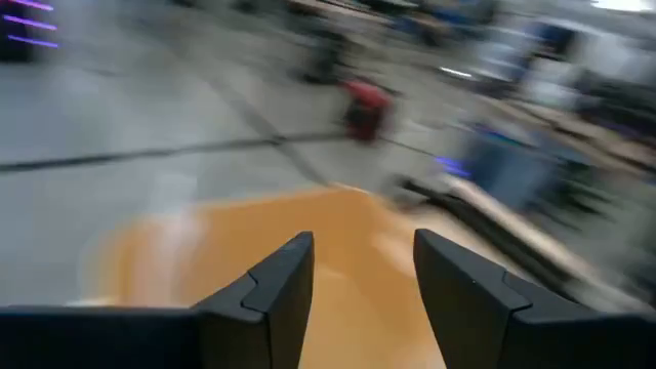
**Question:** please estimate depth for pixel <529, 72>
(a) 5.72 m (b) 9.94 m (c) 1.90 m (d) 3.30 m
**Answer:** d

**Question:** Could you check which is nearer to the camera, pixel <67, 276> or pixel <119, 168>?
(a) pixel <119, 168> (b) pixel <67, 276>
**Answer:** b

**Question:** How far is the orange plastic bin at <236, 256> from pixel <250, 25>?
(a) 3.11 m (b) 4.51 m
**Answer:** b

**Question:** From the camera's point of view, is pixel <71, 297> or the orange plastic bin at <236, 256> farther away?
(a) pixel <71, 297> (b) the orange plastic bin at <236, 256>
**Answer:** a

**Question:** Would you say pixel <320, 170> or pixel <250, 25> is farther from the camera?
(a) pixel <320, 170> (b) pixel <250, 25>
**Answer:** b

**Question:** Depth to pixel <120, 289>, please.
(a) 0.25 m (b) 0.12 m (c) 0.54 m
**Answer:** a

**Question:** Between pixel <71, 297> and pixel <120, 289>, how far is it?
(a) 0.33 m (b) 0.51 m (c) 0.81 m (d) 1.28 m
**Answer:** d

